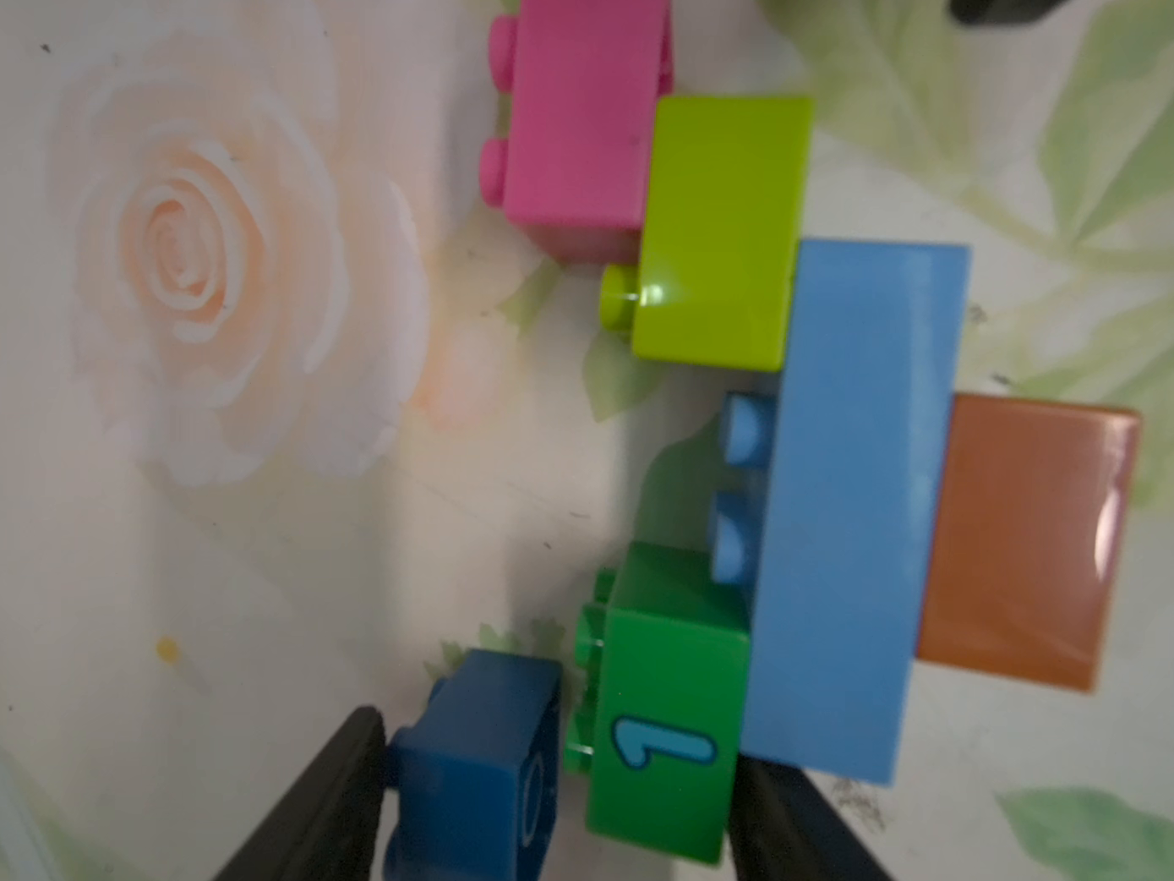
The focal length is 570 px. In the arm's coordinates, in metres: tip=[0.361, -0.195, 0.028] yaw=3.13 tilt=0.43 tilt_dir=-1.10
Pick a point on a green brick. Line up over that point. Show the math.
Green brick: pixel (656, 721)
Spot straight below the gripper: (558, 740)
Offset right in the picture ≈ 0.016 m
Offset up in the picture ≈ 0.011 m
Picture right, in the arm's axes = (cos(yaw), sin(yaw)) = (cos(3.13), sin(3.13)) = (-1.000, 0.012)
Picture up, in the arm's axes = (-sin(yaw), cos(yaw)) = (-0.012, -1.000)
Move = offset right × picture right + offset up × picture up = 0.016 × (-1.000, 0.012) + 0.011 × (-0.012, -1.000) = (-0.016, -0.011) m
Goal = tip + move = (0.361, -0.195) + (-0.016, -0.011) = (0.345, -0.206) m
Length of the move = √((-0.016)² + (-0.011)²) = 0.019 m
Lined up before moving (within 0.02 m)? 0.019 < 0.02, so yes
